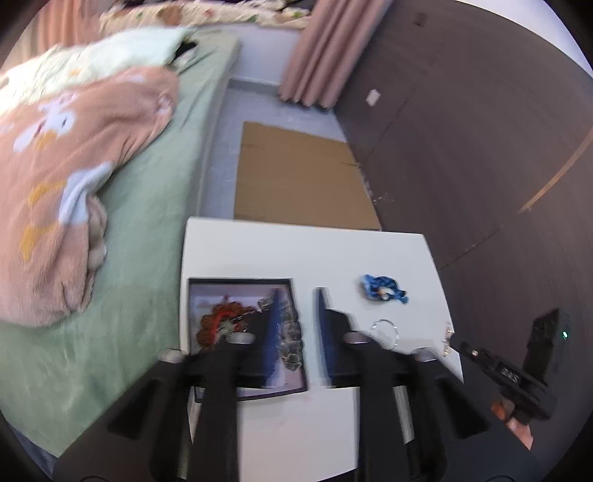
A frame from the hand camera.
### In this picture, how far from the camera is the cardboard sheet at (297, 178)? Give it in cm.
approximately 107.4 cm

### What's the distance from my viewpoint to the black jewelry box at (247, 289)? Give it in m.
approximately 0.230 m

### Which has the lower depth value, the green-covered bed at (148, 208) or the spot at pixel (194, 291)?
the spot at pixel (194, 291)

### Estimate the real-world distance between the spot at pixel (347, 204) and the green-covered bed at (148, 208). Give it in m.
approximately 0.945 m

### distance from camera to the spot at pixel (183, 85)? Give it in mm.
approximately 470 mm

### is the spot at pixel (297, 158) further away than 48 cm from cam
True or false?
true

